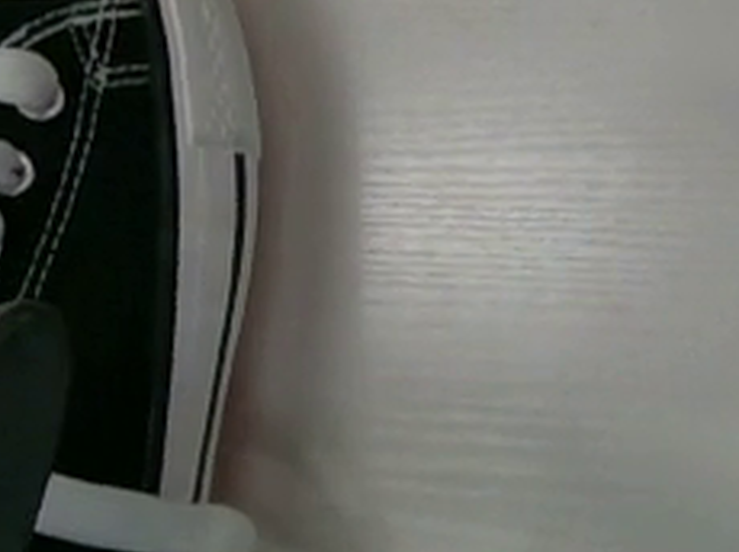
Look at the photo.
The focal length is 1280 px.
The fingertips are 139 millimetres off the tabletop.
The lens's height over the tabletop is 282 millimetres.
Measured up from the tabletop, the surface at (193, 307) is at 43 millimetres.
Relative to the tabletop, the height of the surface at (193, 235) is 44 millimetres.
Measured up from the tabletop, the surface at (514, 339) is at 0 millimetres.
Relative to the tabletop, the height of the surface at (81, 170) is 52 millimetres.
